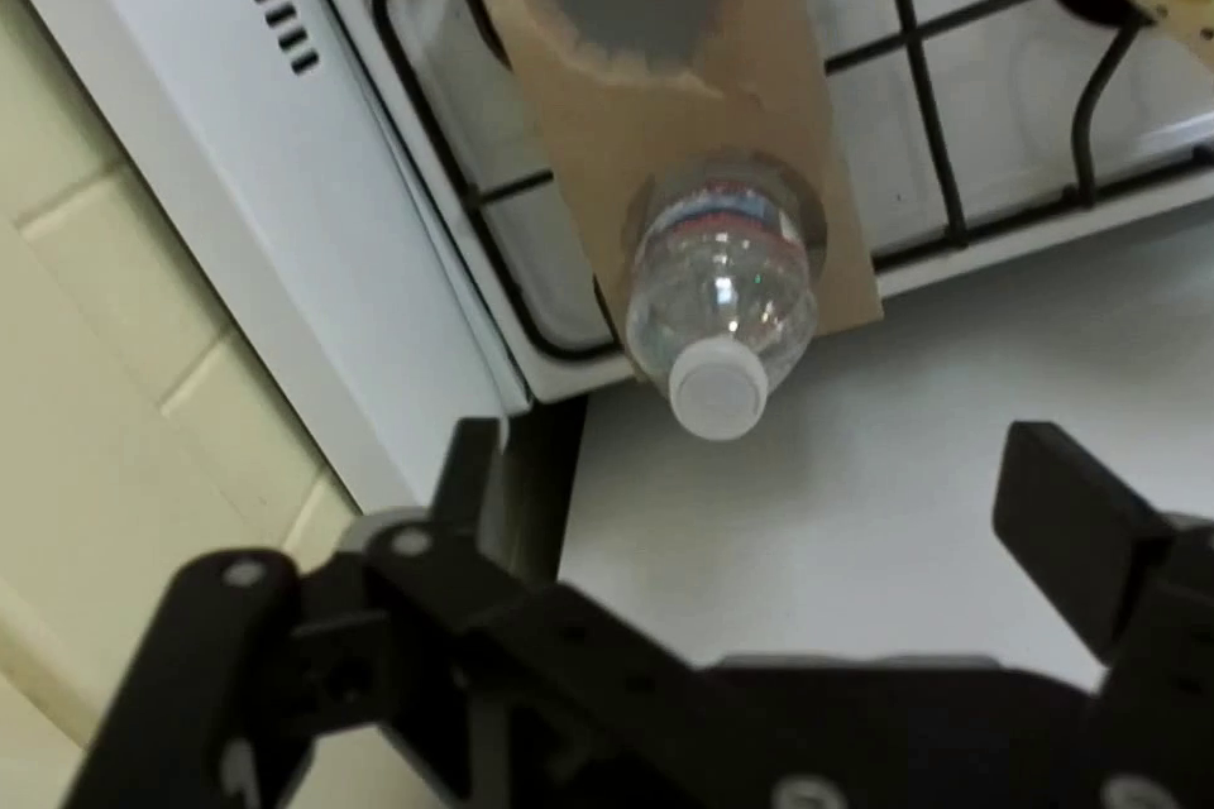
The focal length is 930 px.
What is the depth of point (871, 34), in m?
0.415
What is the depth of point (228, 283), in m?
0.400
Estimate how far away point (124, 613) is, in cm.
30.4
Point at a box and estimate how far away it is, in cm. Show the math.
Position in the image: (684, 108)
Endpoints: (541, 138), (823, 75)
Span in pixels = √((823 - 541)² + (138 - 75)²) = 289 px
True span ≈ 10.8 cm
Distance from the camera = focal length · true span / span in pixels = 930 · 10.8 / 289 = 34.8 cm
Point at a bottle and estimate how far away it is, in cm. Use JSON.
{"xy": [722, 291], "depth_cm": 30.3}
